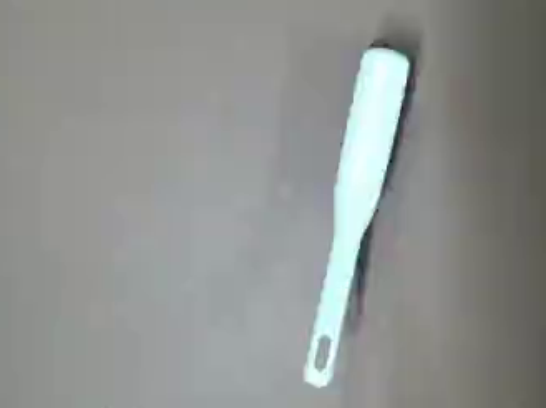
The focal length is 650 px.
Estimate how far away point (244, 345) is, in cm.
60.1
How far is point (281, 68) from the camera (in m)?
0.554
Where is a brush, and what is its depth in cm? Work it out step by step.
Location: (355, 199)
Edge pixels: (319, 387), (390, 46)
Span in pixels = √((390 - 319)² + (387 - 46)²) = 348 px
Actual span ≈ 29.7 cm
Depth = focal length × actual span / span in pixels = 650 × 29.7 / 348 = 55.5 cm
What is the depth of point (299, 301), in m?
0.592
